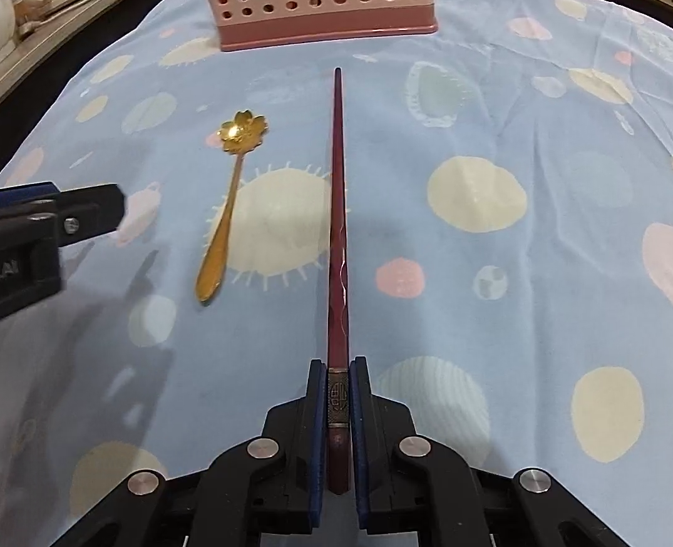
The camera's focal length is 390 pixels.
The camera is separated from the point at <151, 214> by nineteen centimetres.
The z-distance from the camera to the point at <16, 368> is fourteen centimetres.
The camera is separated from the point at <536, 11> by twenty-seven centimetres.
From where the picture was taken, the point at <164, 121> is about twenty-three centimetres away.
The point at <142, 299> lies at roughly sixteen centimetres from the camera.
In camera coordinates, the point at <472, 262> has a depth of fifteen centimetres.
The camera is separated from the point at <434, 425> by twelve centimetres.
Straight-line distance, the point at <472, 262> to the point at <16, 368>: twenty-two centimetres.
